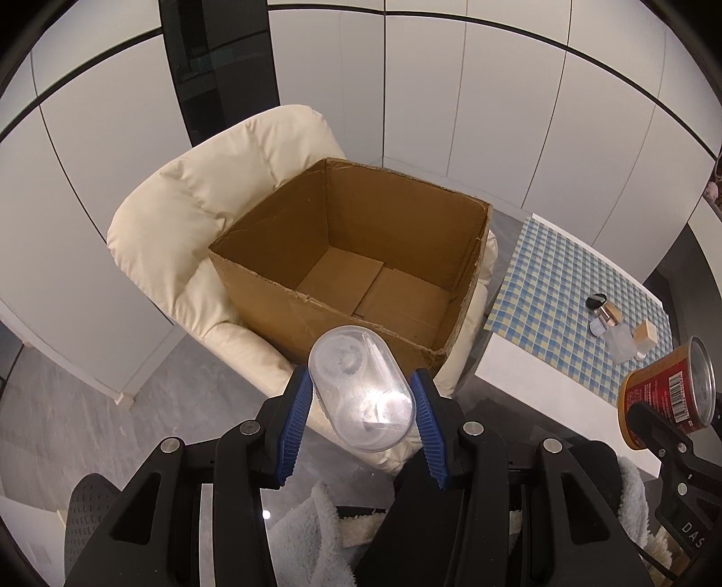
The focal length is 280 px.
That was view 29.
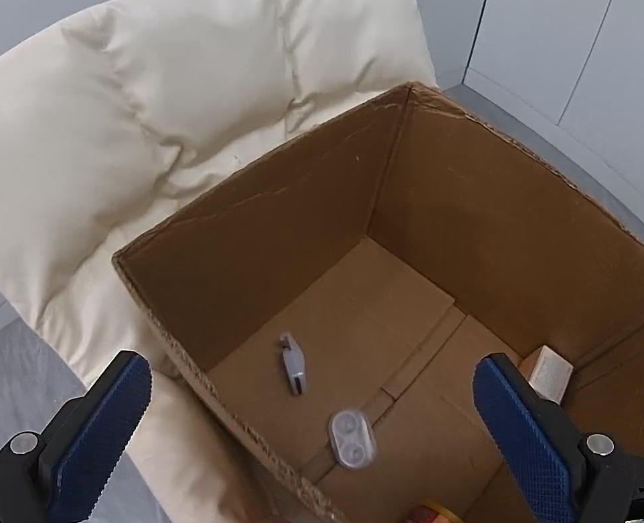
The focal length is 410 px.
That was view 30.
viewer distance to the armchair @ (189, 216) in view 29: 360 millimetres
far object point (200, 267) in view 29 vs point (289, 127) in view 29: point (289, 127) in view 29
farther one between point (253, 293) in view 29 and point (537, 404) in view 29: point (537, 404) in view 29
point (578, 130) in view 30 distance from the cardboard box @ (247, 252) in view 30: 1349 millimetres
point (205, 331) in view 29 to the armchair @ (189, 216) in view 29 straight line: 181 millimetres
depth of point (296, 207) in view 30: 316 millimetres
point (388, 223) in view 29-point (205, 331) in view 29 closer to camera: point (205, 331) in view 29
